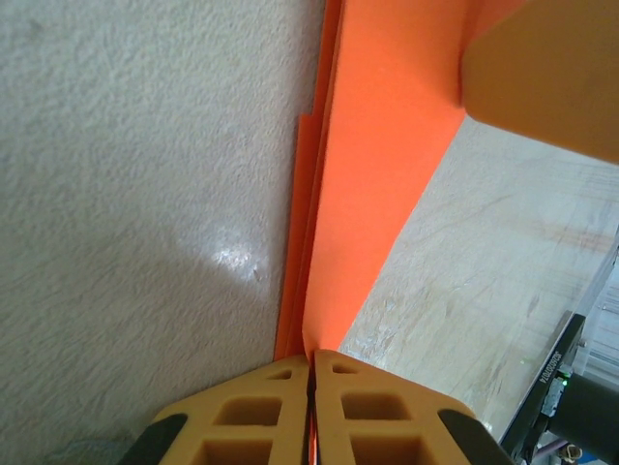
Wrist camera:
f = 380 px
Along the tool axis, the folded orange paper seen at (377, 174) sits beyond the tool tip by 1.8cm.
Going by the hand-eye camera, the hand must shift toward the folded orange paper seen at (377, 174) up.
The lateral move that lines the hand up with the folded orange paper seen at (377, 174) is 1.6cm to the right.
